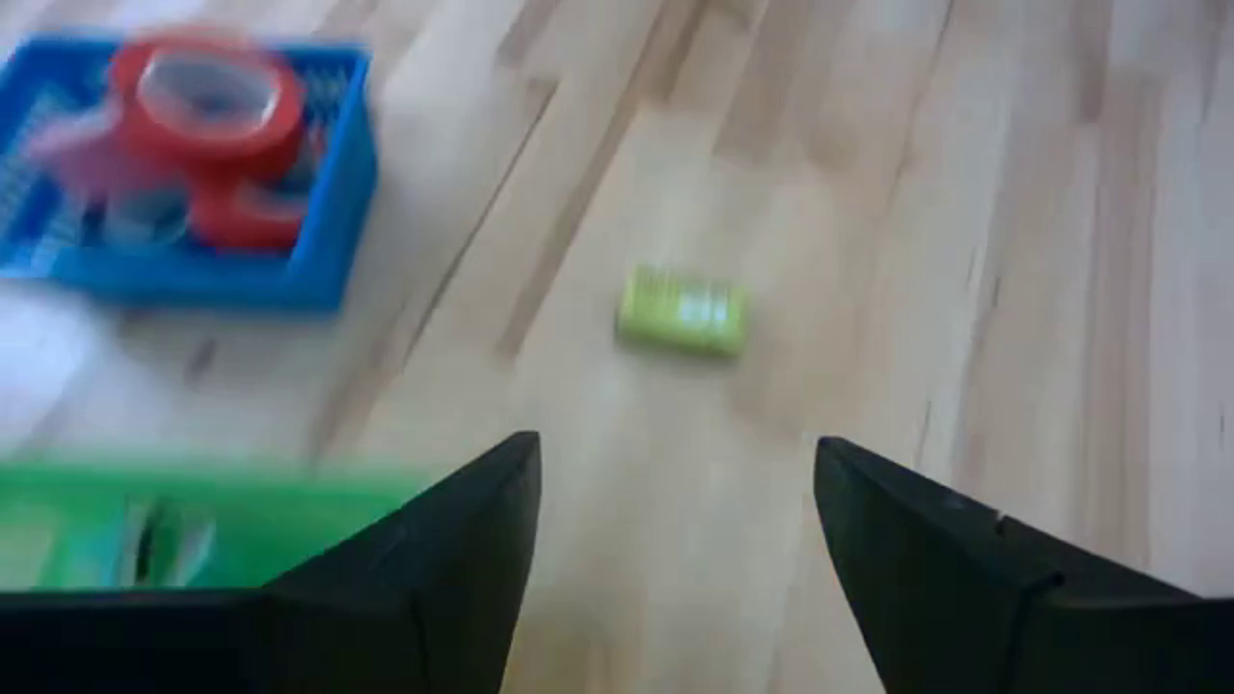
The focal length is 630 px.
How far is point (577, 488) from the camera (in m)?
0.24
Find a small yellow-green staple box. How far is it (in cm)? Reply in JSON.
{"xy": [681, 313], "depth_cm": 24.9}
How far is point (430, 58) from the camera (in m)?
0.33
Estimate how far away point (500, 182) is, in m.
0.30
